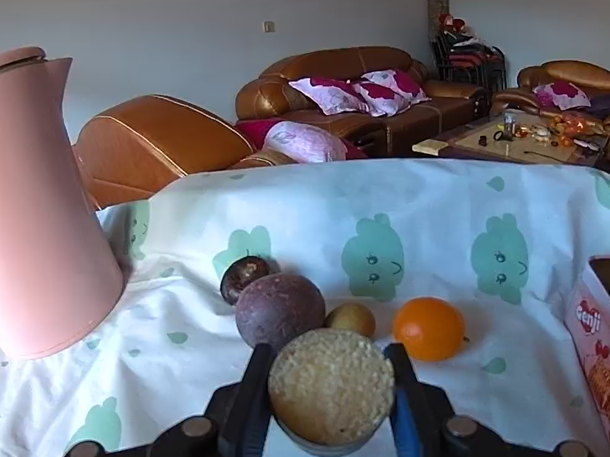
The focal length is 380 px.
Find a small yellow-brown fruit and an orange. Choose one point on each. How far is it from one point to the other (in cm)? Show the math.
Small yellow-brown fruit: at (352, 319), depth: about 21.2 cm
Orange: at (428, 328), depth: about 19.5 cm
Offset across the image: about 4.0 cm
Depth offset = 21.2 - 19.5 = 1.7 cm
Straight-line distance = sqrt(offset across the image^2 + depth offset^2) = sqrt(4.0^2 + 1.7^2) = 4.3 cm
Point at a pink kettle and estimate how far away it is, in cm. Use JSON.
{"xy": [10, 213], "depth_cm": 18.7}
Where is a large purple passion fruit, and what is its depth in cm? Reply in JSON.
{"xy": [280, 311], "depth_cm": 19.5}
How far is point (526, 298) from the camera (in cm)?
23.6
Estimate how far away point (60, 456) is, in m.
0.151
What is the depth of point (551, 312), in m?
0.218
